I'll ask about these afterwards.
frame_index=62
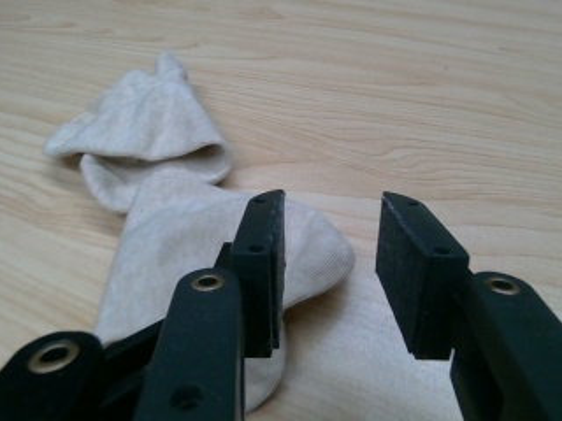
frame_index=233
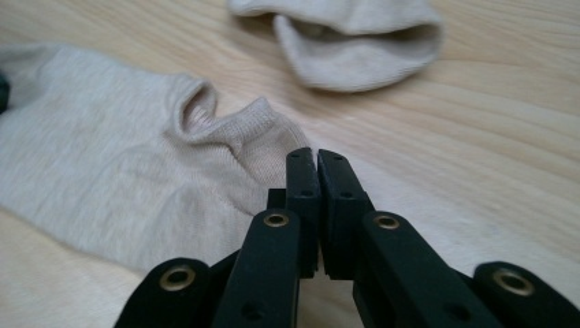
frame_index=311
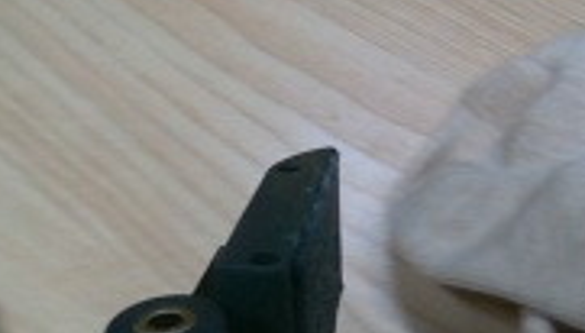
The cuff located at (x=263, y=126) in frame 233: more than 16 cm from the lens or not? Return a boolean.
false
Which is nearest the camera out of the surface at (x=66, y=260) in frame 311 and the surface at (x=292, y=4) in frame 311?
the surface at (x=66, y=260) in frame 311
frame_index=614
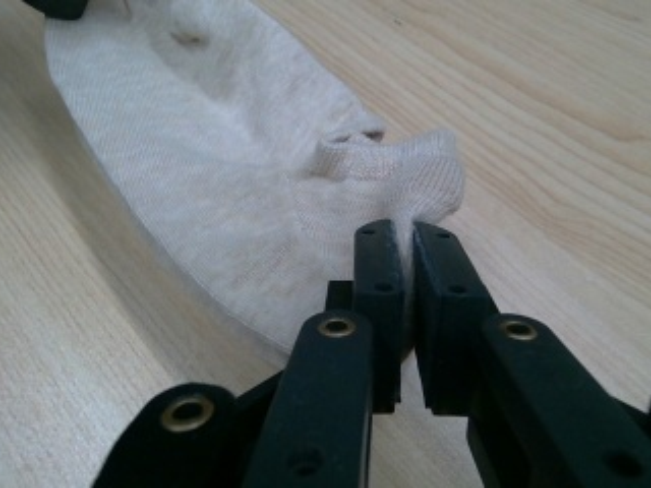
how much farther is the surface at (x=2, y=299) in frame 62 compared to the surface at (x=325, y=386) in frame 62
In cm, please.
roughly 3.1 cm
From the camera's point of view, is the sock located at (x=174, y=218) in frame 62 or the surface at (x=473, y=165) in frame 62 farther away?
the surface at (x=473, y=165) in frame 62
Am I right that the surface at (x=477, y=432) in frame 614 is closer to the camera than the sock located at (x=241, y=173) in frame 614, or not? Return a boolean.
true
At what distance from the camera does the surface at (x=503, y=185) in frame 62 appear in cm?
roughly 19.1 cm
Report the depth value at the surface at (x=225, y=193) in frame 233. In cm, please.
roughly 9.6 cm
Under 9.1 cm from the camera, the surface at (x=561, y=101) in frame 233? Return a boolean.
false
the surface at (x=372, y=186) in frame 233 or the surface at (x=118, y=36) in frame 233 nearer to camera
the surface at (x=372, y=186) in frame 233
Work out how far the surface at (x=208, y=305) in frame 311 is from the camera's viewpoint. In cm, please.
roughly 7.5 cm
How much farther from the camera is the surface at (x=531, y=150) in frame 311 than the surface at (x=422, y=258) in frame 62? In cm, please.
7.3 cm
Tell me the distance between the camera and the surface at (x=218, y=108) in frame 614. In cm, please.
roughly 15.3 cm
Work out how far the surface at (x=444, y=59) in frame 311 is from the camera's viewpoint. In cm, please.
roughly 18.6 cm
